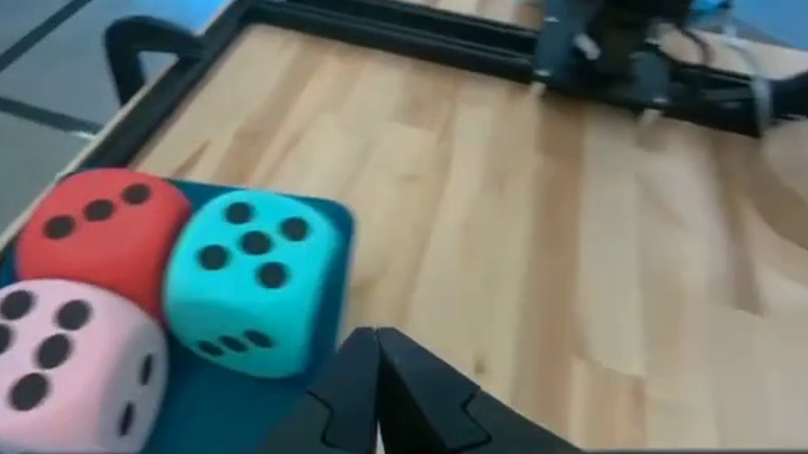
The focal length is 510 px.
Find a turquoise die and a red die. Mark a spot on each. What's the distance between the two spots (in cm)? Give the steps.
Turquoise die: pixel (256, 248), depth ≈ 26.5 cm
Red die: pixel (99, 235), depth ≈ 26.3 cm
Offset across the image ≈ 8.2 cm
Depth offset = 26.5 - 26.3 = 0.2 cm
Total distance = sqrt(offset across the image^2 + depth offset^2) = sqrt(8.2^2 + 0.2^2) = 8.2 cm
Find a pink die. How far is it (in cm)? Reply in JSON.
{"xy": [46, 381], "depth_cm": 21.6}
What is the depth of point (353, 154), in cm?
43.3
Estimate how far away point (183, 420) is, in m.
0.289
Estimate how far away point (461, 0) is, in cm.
59.7
